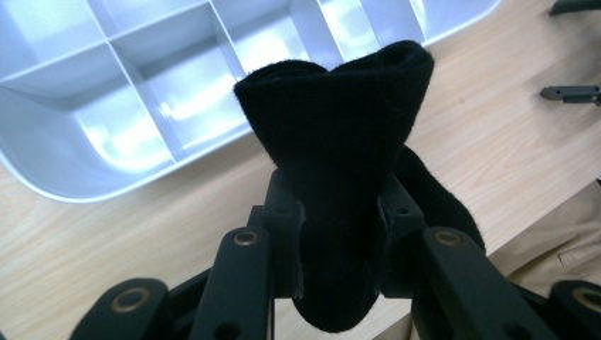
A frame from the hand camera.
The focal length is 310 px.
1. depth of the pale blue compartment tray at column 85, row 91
~211 mm
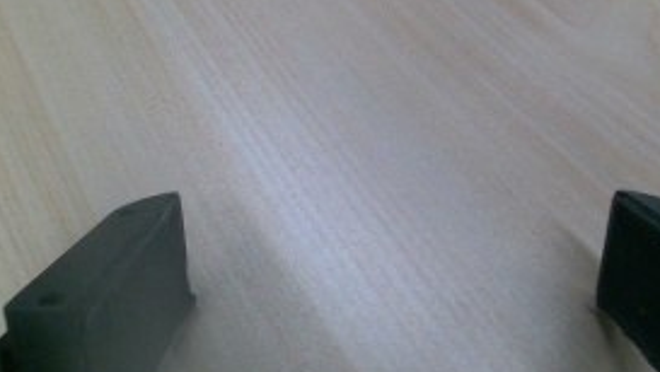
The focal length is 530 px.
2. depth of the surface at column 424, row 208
~110 mm
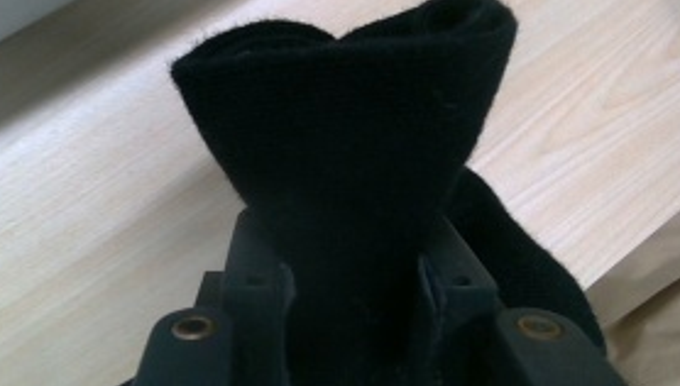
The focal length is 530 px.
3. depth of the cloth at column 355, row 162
~76 mm
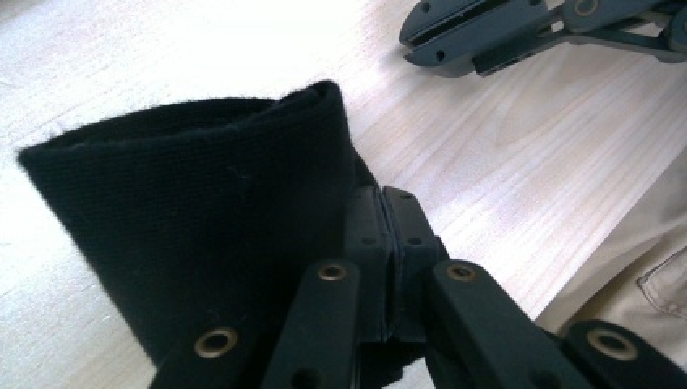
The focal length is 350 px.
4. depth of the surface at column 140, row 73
~101 mm
